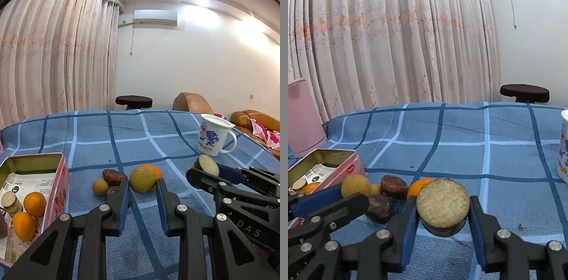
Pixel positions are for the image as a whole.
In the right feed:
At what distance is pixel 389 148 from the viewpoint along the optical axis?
0.367 m

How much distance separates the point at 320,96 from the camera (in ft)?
3.114

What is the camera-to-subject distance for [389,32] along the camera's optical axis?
1169 millimetres

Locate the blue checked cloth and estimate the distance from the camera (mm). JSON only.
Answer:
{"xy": [504, 156], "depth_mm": 277}

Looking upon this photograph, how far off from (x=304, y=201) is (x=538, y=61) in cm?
256.3

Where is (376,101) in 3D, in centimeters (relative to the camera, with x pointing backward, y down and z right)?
(-127.3, -29.9, -39.4)

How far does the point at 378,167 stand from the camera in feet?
1.008

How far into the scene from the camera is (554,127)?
0.290m

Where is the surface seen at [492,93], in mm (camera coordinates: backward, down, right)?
(-2245, -655, 875)

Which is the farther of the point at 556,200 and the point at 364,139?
the point at 364,139

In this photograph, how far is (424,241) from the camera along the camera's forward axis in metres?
0.161

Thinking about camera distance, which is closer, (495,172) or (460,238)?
(460,238)

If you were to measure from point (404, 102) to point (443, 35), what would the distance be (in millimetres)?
798

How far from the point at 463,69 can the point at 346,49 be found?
1.282 metres

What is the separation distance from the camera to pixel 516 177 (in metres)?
0.226

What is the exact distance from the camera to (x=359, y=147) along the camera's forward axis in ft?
1.355

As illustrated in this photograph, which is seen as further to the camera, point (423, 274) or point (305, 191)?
point (305, 191)

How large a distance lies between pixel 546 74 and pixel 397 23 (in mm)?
1908
